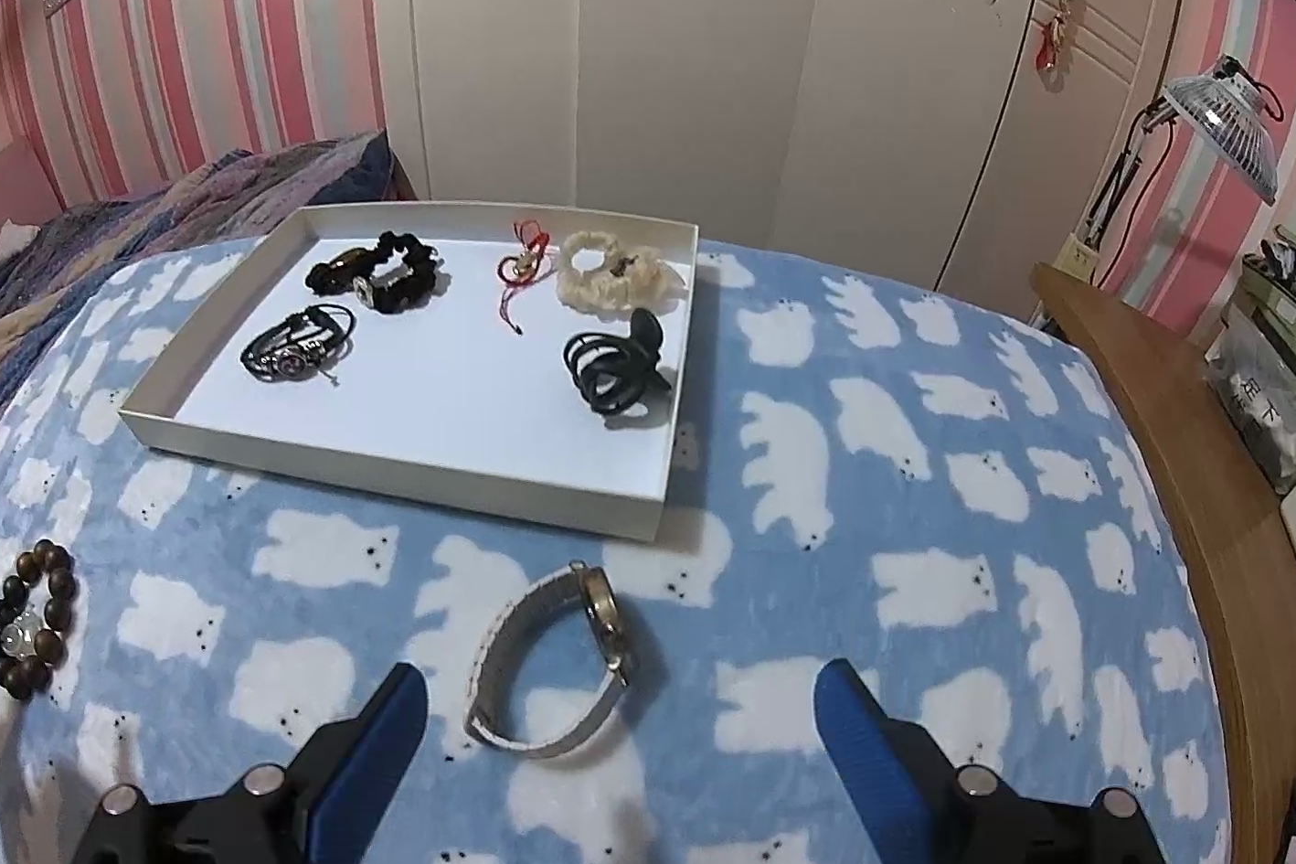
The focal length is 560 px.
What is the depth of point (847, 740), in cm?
9.6
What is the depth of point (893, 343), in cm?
36.7
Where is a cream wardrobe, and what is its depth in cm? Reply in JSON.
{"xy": [707, 74], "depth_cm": 82.2}
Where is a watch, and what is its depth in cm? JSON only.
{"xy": [557, 673], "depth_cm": 23.2}
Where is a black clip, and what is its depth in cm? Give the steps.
Location: (616, 366)
Opposite edges: (574, 384), (660, 347)
Size in pixels = √((660 - 574)² + (384 - 347)²) = 94 px
Actual size ≈ 5.1 cm
Distance = focal length × actual size / size in pixels = 560 × 5.1 / 94 = 30.4 cm
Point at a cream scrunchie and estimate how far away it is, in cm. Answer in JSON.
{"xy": [616, 274], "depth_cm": 36.8}
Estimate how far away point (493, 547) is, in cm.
26.4
